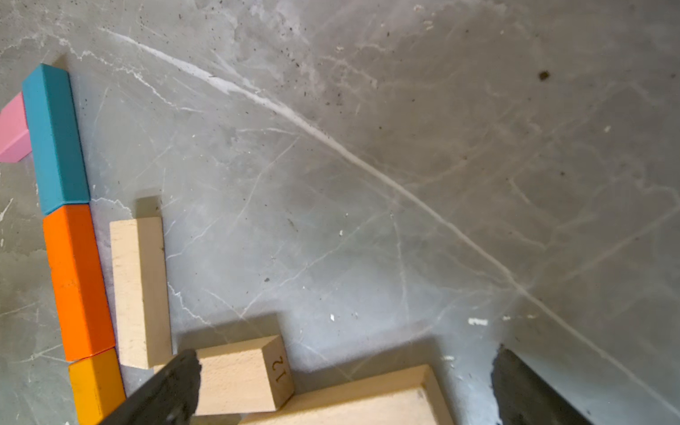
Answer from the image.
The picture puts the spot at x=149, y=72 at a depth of 18cm.
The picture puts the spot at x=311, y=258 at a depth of 14cm.
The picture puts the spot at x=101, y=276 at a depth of 20cm.
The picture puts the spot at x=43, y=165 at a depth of 20cm.
